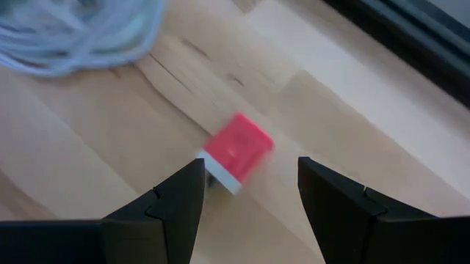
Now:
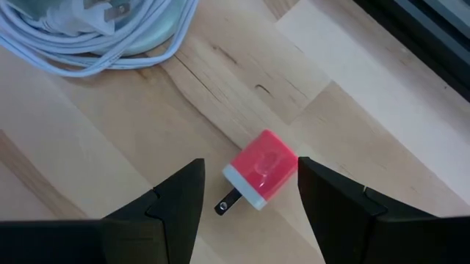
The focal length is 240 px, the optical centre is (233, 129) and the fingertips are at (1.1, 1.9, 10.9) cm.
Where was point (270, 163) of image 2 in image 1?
[245, 148]
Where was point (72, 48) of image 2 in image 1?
[40, 46]
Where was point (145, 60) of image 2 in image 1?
[116, 56]
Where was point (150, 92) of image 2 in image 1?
[123, 88]
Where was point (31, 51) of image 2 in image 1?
out of view
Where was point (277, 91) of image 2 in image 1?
[249, 80]
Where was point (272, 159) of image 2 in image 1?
[246, 144]
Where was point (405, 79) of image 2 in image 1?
[373, 66]
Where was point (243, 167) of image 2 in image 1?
[217, 153]
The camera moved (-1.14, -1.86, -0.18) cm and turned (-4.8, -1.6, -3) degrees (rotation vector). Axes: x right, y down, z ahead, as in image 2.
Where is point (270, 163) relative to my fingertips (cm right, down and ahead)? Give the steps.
Match in image 1: (245, 148)
Lens distortion: small
Without the rotation = (245, 148) rotated by (4.8, 1.6, 3) degrees = (251, 129)
Shift in y = 129 − 163 = -34 px
Pixels from centre = 129 − 129 = 0 px
Depth = (focal length × move down − pixels from centre × move ahead) / shift = (240 × (-1.86) − 0 × (-0.18)) / (-34) = (-446.4 − 0) / (-34) = -446.4 / (-34) = 13.1 cm
Right of the camera = (x − centre x) × depth / focal length = (270 − 233) × 13.1 / 240 = 2.0 cm
Down from the camera = (y − centre y) × depth / focal length = (163 − 129) × 13.1 / 240 = 1.9 cm
Offset = (right, down, depth) − fingertips = (2.0, 1.9, 13.1) − (1.1, 1.9, 10.9) = (0.9, 0.0, 2.2) cm
If I closed now, would that point be between the fingertips? no
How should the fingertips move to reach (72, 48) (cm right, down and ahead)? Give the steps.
Match in image 1: (40, 46)
Lens distortion: small
Without the rotation = (40, 46) rotated by (4.8, 1.6, 3) degrees = (50, 15)
Shift in y = 15 − 48 = -33 px
Pixels from centre = 15 − 129 = -114 px
Depth = (focal length × move down − pixels from centre × move ahead) / shift = (240 × (-1.86) − (-114) × (-0.18)) / (-33) = (-446.4 − 20.52) / (-33) = -466.92 / (-33) = 14.1 cm
Right of the camera = (x − centre x) × depth / focal length = (72 − 233) × 14.1 / 240 = -9.5 cm
Down from the camera = (y − centre y) × depth / focal length = (48 − 129) × 14.1 / 240 = -4.8 cm
Offset = (right, down, depth) − fingertips = (-9.5, -4.8, 14.1) − (1.1, 1.9, 10.9) = (-10.6, -6.7, 3.2) cm
If I closed now, would that point be between the fingertips? no
